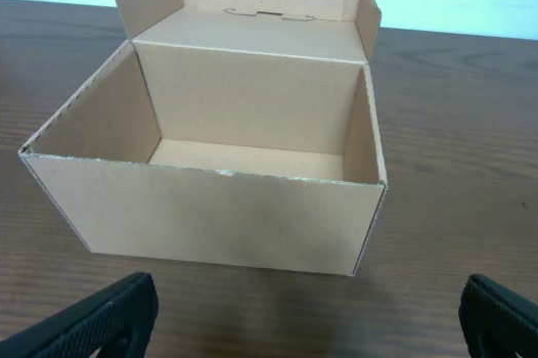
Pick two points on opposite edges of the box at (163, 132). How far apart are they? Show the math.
Physical size ≈ 19.1 cm
Endpoints: (37, 132), (378, 132)
Apparent size = 378 - 37 = 341 px
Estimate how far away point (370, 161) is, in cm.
20.0
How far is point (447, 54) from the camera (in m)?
0.517
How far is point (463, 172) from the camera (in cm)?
33.1
